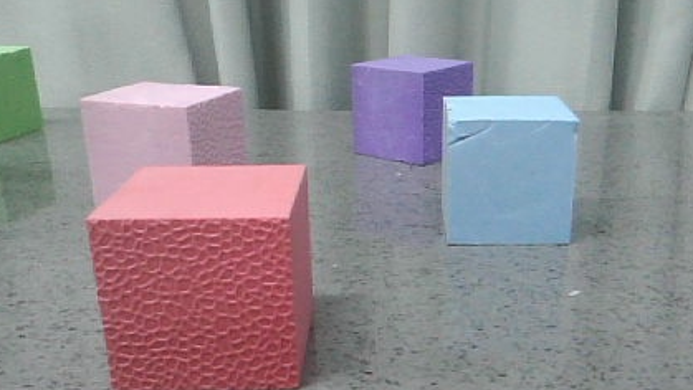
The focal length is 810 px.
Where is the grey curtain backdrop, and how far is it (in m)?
(649, 14), 0.686 m
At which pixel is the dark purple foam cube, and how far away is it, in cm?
(396, 103), 52.3 cm
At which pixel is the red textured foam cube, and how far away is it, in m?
(200, 273), 0.249 m
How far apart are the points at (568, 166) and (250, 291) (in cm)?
18.3
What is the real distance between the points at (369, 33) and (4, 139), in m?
0.35
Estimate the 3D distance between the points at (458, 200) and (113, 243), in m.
0.18
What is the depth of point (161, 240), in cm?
24.5
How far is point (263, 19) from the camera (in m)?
0.78
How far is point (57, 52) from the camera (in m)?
0.69
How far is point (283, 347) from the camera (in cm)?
26.1
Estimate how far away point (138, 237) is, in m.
0.24
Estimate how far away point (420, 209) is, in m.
0.54
